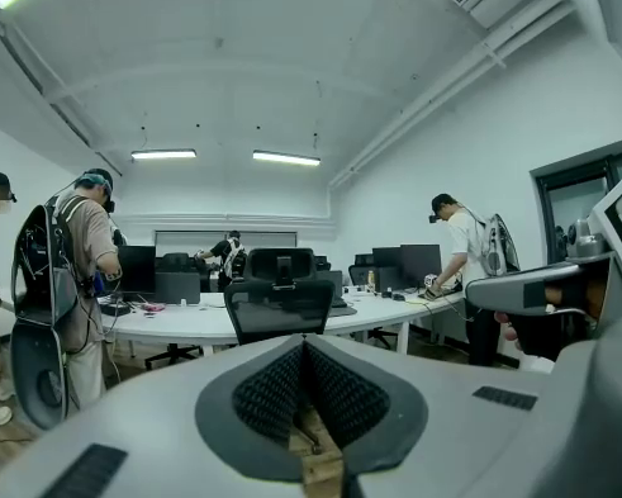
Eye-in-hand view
Input: Distance from camera to point (188, 257): does it exceed 9 feet?
Output: nope
Input: Point to the curved white table, then give the depth in feet.
Output: (183, 325), 2.9 feet
Input: Check: point (379, 340) nearer than 14 feet to camera?
Output: yep
Input: What's the camera depth reading for the black office chair at (279, 299) in feet?
Output: around 2.7 feet
